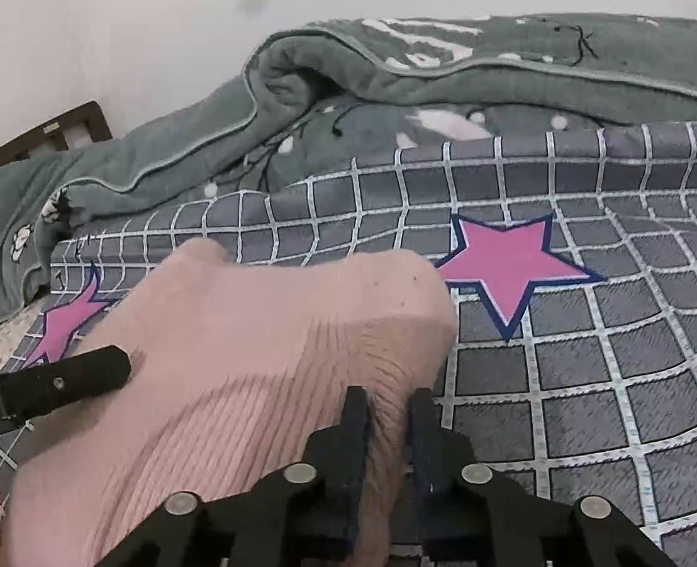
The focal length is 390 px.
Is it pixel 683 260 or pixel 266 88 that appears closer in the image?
pixel 683 260

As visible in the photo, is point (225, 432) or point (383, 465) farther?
point (225, 432)

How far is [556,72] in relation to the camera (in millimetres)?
276

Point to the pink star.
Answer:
(511,266)

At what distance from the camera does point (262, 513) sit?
67 millimetres

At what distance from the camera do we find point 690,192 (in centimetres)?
23.3

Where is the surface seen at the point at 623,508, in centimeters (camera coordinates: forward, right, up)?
(9.8, 9.9, -8.3)

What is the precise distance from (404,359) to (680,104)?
33.0 centimetres

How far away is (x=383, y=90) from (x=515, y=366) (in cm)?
29.4

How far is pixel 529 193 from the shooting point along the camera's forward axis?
291 mm

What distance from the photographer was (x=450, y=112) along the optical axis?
32.4cm

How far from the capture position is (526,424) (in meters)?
0.151

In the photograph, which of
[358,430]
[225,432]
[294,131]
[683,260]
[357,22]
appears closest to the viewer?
[358,430]

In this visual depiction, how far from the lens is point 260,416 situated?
0.446 feet

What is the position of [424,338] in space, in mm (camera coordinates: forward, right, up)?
(151, 30, -22)

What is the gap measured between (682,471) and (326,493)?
0.136 m

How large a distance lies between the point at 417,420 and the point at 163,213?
0.403 meters

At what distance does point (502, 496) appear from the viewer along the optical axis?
0.067m
